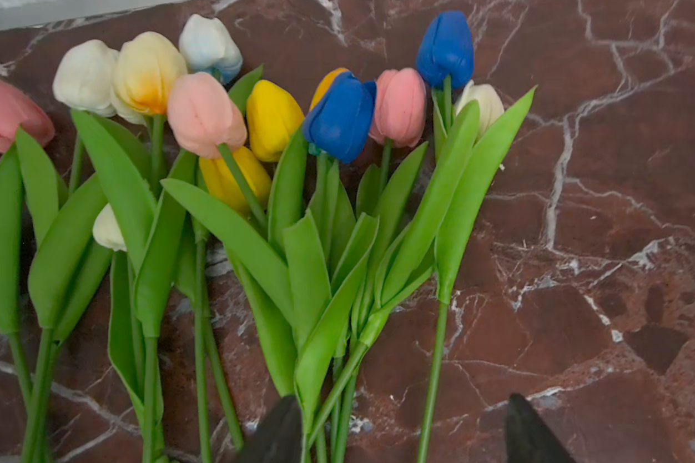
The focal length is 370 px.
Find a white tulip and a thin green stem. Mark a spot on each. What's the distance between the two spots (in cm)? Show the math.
White tulip: at (206, 45), depth ≈ 23.5 cm
Thin green stem: at (224, 151), depth ≈ 19.6 cm
Difference in the image plane ≈ 7.4 cm
Depth difference = 23.5 − 19.6 = 3.9 cm
Total distance = √(difference in the image plane² + depth difference²) = √(7.4² + 3.9²) = 8.4 cm
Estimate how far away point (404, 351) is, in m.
0.211
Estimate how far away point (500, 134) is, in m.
0.192
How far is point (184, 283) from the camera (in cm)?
21.6
